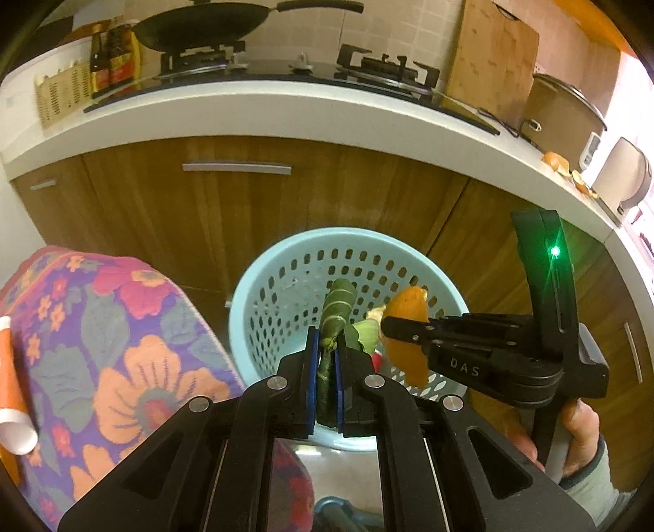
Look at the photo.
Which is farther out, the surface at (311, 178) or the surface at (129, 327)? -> surface at (311, 178)
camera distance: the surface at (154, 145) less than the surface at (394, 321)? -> no
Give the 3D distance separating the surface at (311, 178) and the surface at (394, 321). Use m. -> 0.202
